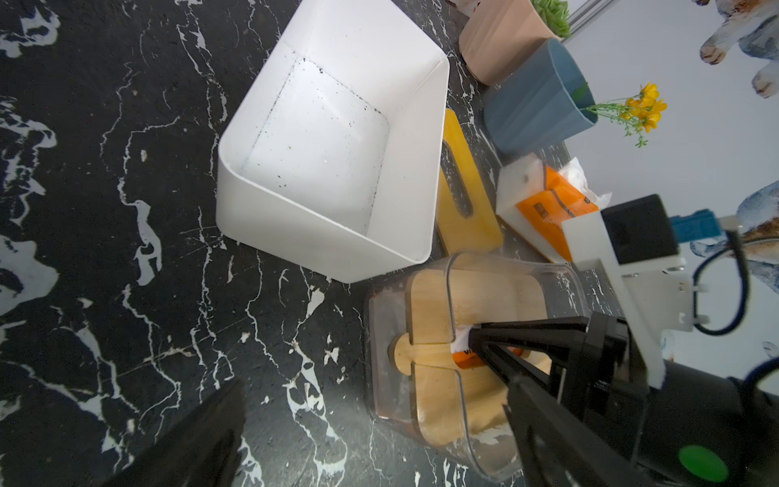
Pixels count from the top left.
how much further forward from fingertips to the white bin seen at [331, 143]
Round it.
22 centimetres.
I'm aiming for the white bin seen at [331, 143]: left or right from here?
Left.
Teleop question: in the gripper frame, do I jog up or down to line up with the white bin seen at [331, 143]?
Up.
